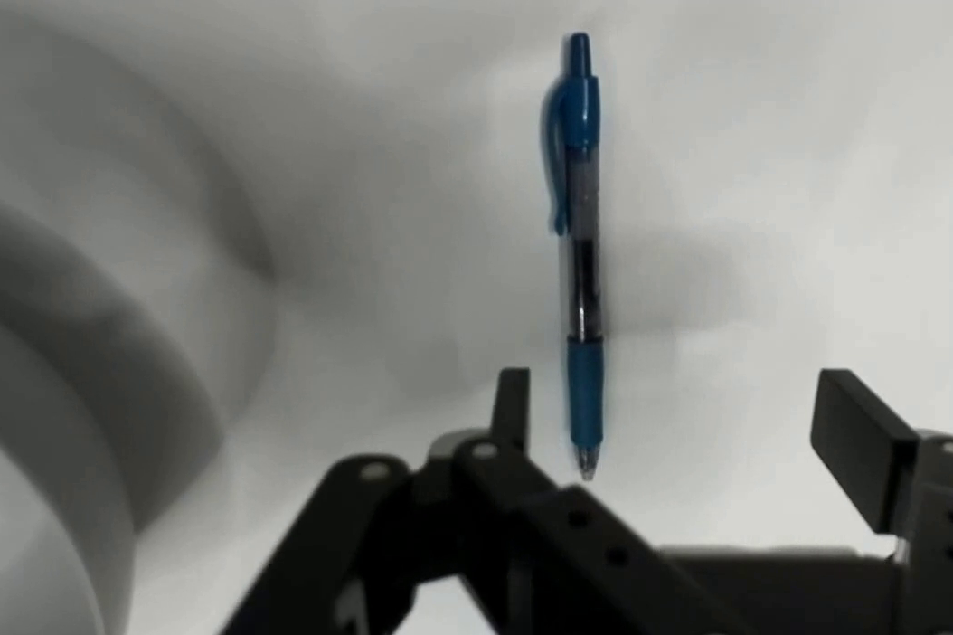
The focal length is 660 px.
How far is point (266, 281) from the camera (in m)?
0.190
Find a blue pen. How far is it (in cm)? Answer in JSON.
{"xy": [574, 105], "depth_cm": 18.3}
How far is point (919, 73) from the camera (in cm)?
20.7
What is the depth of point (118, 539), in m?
0.154
